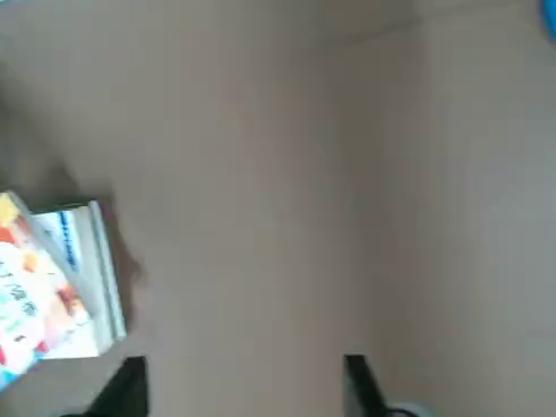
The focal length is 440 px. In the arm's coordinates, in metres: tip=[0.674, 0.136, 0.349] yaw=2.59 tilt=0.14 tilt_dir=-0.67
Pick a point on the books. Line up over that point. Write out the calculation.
Books: at (6, 297)
Going straight down, the gripper lands at: (309, 231)
Offset right in the picture ~ -0.334 m
Offset up in the picture ~ -0.069 m
Picture right, in the arm's axes = (cos(yaw), sin(yaw)) = (cos(2.59), sin(2.59)) = (-0.852, 0.524)
Picture up, in the arm's axes = (-sin(yaw), cos(yaw)) = (-0.524, -0.852)
Move = offset right * picture right + offset up * picture up = -0.334 * (-0.852, 0.524) + (-0.069) * (-0.524, -0.852) = (0.321, -0.116) m
Target = tip + move = (0.674, 0.136) + (0.321, -0.116) = (0.995, 0.020) m
Length of the move = sqrt(0.321**2 + (-0.116)**2) = 0.341 m
Lined up to begin with (within 0.02 m)? 0.341 >= 0.02, so no
